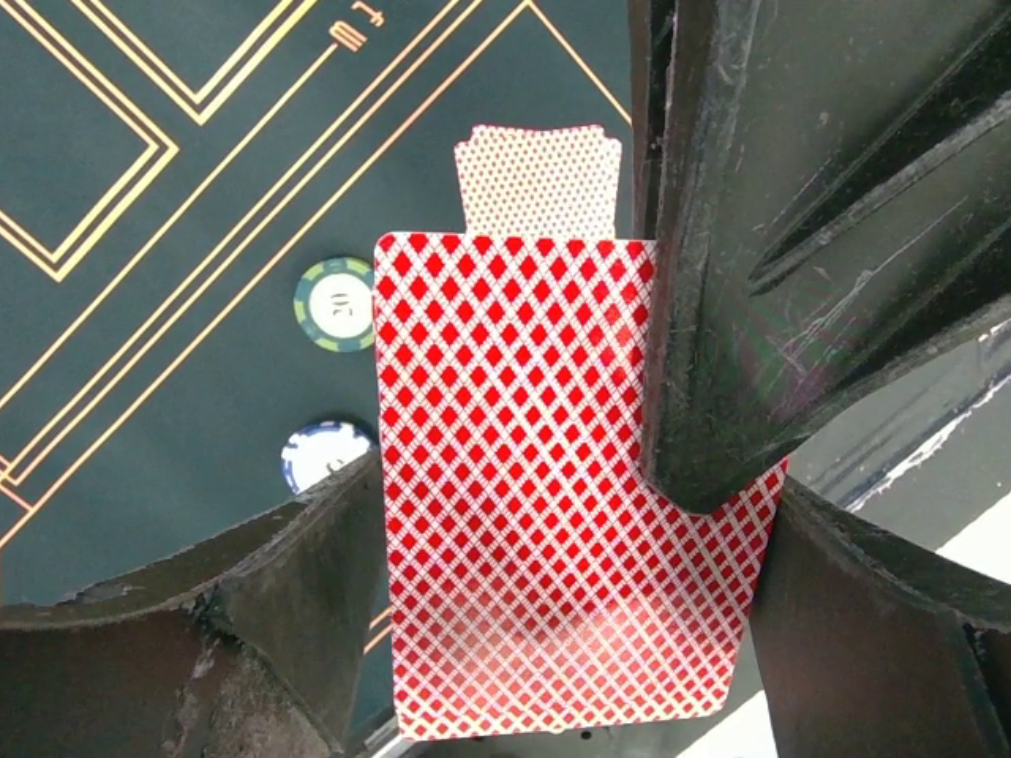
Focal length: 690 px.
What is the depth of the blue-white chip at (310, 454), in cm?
31.2
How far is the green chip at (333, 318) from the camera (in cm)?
29.2
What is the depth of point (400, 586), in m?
0.114
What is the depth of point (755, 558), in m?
0.120
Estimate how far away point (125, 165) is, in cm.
27.5
